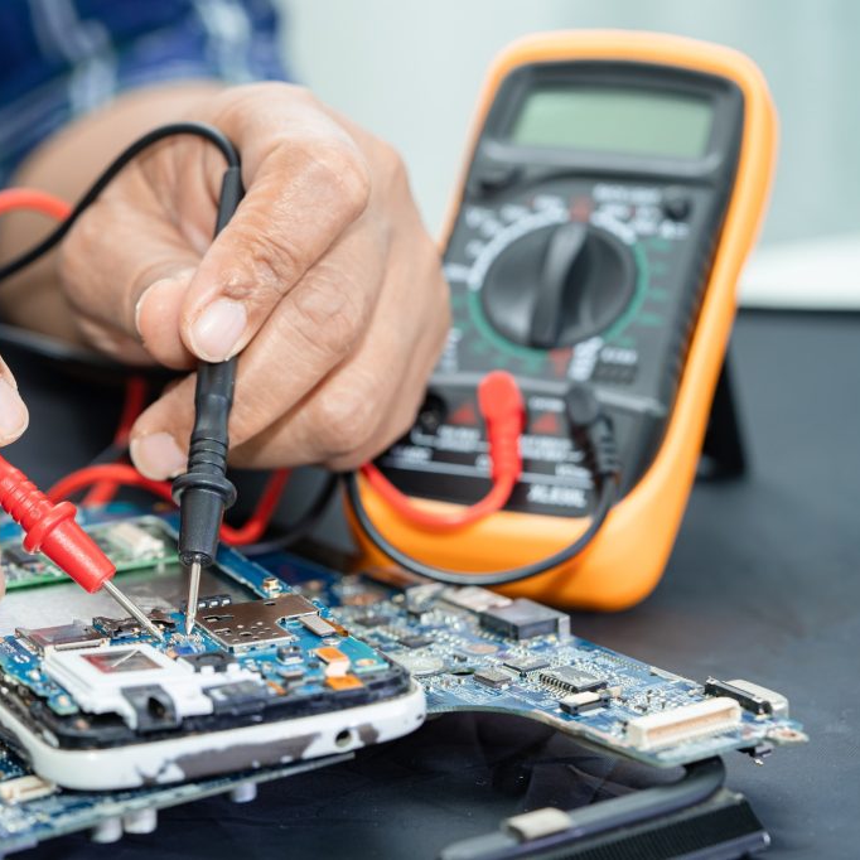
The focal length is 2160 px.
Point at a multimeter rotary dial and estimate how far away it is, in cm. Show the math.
Position in the image: (556, 284)
Opposite edges: (483, 305), (633, 264)
Size in the image = √((633 − 483)² + (305 − 264)²) = 156 px
Actual size ≈ 3.6 cm
Distance from the camera = focal length × actual size / size in the image = 2160 × 3.6 / 156 = 49.8 cm
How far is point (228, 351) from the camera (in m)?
0.427
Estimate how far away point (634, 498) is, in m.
0.456
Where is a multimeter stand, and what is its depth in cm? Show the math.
Position in the image: (723, 434)
Opposite edges: (721, 479), (726, 353)
Size in the image = √((726 − 721)² + (479 − 353)²) = 126 px
Actual size ≈ 3.2 cm
Distance from the camera = focal length × actual size / size in the image = 2160 × 3.2 / 126 = 54.9 cm
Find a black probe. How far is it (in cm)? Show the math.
Position in the image: (211, 378)
Opposite edges: (133, 143), (191, 631)
Size in the image = √((191 − 133)² + (631 − 143)²) = 491 px
Actual size ≈ 9.3 cm
Distance from the camera = focal length × actual size / size in the image = 2160 × 9.3 / 491 = 40.9 cm
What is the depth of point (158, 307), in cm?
43.7
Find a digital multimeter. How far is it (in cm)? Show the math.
Position in the image: (590, 299)
Opposite edges: (512, 593), (656, 35)
Size in the image = √((656 − 512)² + (593 − 35)²) = 576 px
Actual size ≈ 13.3 cm
Distance from the camera = focal length × actual size / size in the image = 2160 × 13.3 / 576 = 49.9 cm
